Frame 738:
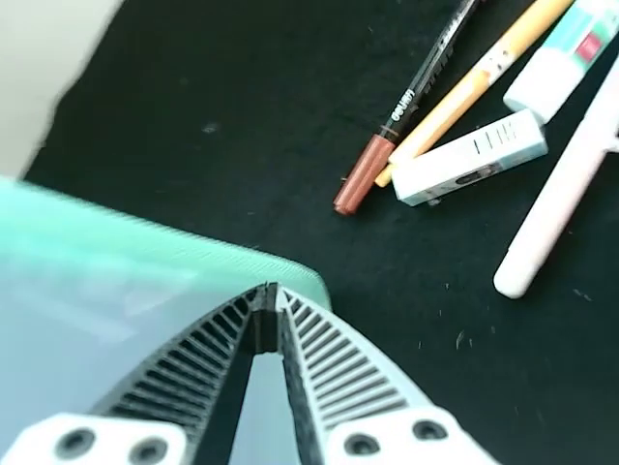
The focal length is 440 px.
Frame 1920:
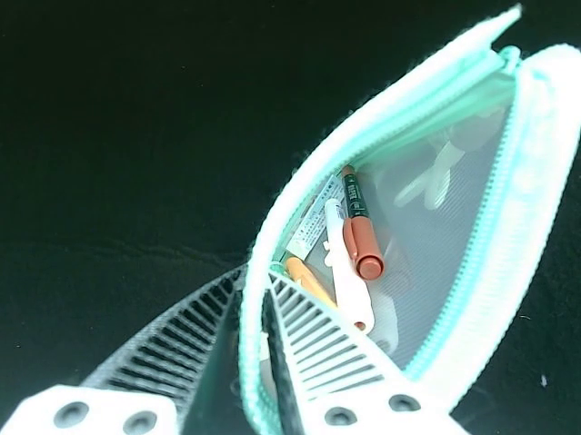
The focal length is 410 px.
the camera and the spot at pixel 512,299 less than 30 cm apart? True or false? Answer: true
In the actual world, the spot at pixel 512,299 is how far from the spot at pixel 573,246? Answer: about 17.7 cm
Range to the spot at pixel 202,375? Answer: about 9.0 cm
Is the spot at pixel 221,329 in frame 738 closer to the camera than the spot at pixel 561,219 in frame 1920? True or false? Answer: true
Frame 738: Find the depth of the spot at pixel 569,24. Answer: about 16.4 cm
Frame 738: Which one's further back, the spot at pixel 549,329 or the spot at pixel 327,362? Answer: the spot at pixel 549,329
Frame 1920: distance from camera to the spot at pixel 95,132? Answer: about 29.9 cm
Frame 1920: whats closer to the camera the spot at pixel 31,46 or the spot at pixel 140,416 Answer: the spot at pixel 140,416
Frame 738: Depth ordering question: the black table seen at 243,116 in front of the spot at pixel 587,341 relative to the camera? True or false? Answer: false
